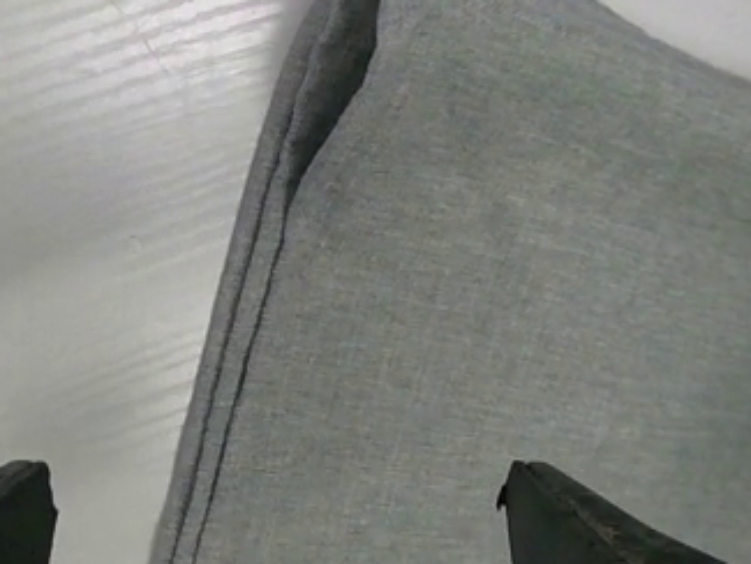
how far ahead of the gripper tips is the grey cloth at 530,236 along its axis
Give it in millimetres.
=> 112 mm.
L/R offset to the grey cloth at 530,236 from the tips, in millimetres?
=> Right: 68 mm.
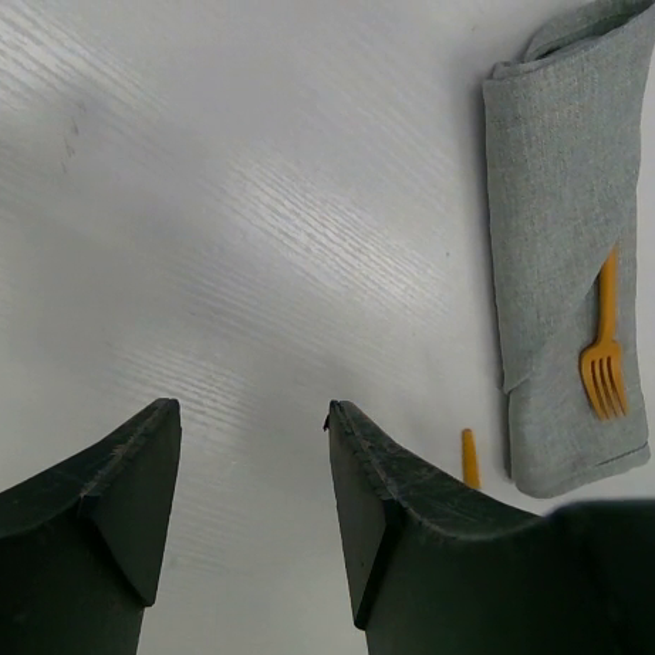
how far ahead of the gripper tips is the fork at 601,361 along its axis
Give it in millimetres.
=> 117 mm.
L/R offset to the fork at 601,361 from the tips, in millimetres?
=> Right: 199 mm.
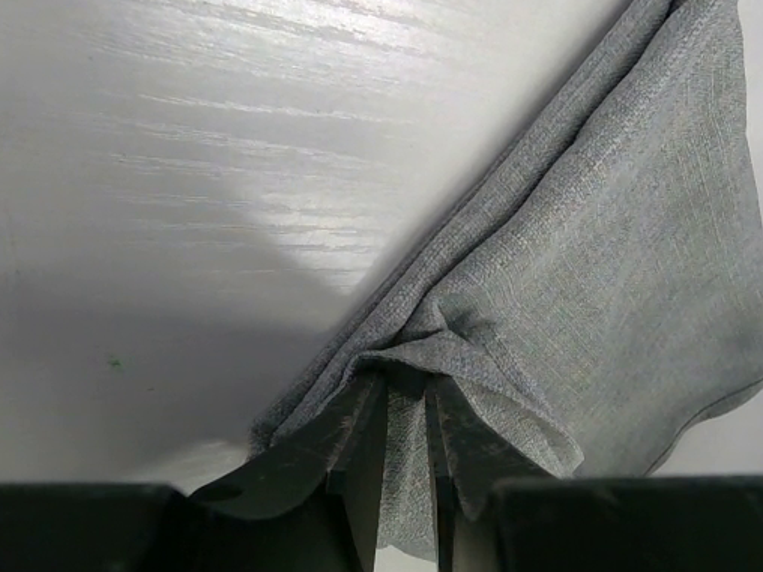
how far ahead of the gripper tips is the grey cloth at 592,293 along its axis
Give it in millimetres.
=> 49 mm.
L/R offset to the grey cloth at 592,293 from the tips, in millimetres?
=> Right: 62 mm.
